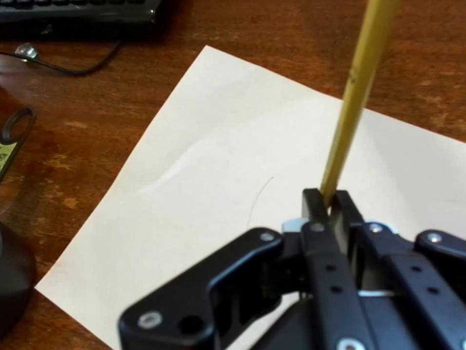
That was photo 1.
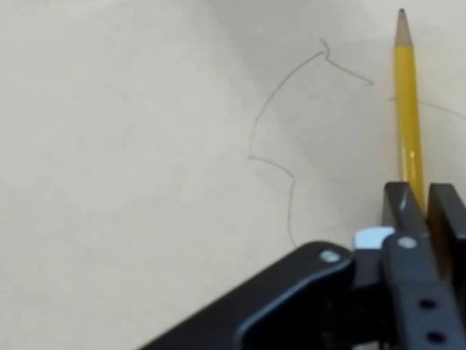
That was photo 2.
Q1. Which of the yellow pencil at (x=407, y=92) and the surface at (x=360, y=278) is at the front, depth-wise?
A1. surface at (x=360, y=278)

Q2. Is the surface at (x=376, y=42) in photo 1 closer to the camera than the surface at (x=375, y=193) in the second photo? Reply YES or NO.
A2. YES

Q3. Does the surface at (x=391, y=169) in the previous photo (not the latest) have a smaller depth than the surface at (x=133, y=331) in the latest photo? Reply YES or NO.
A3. NO

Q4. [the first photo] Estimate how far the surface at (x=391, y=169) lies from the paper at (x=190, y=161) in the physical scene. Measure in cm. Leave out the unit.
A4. 14.2

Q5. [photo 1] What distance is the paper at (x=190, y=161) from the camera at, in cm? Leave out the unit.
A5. 26.7

